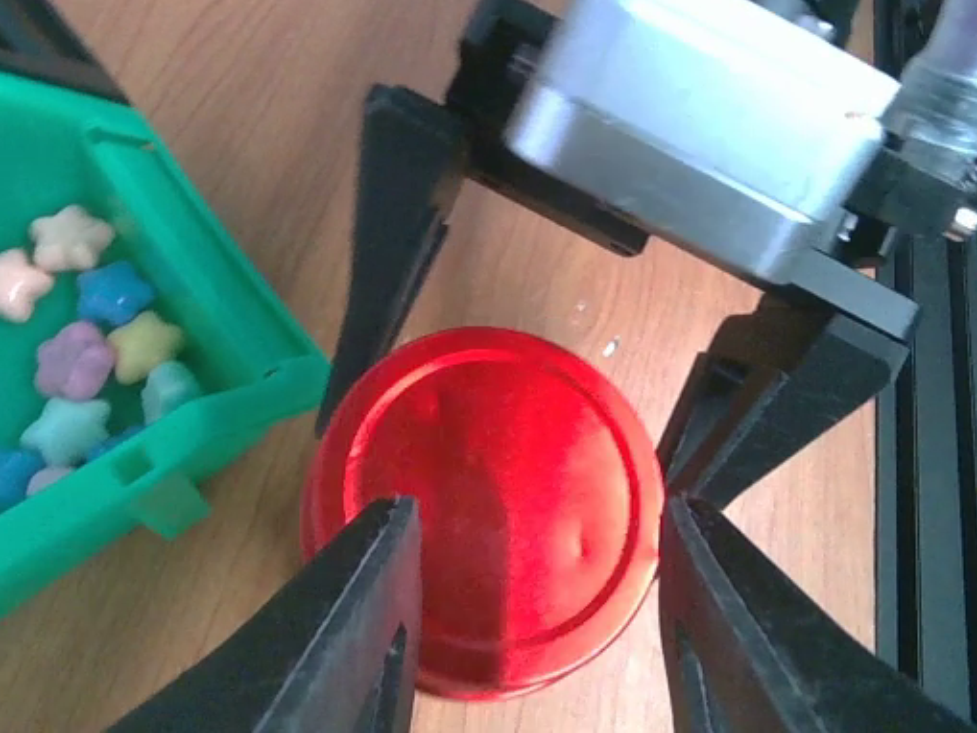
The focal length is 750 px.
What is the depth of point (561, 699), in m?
0.232
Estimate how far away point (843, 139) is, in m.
0.089
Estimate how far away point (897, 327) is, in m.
0.148
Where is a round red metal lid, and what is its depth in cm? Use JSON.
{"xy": [526, 459], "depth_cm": 13.8}
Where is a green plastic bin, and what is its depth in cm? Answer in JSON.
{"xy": [22, 148], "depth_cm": 21.3}
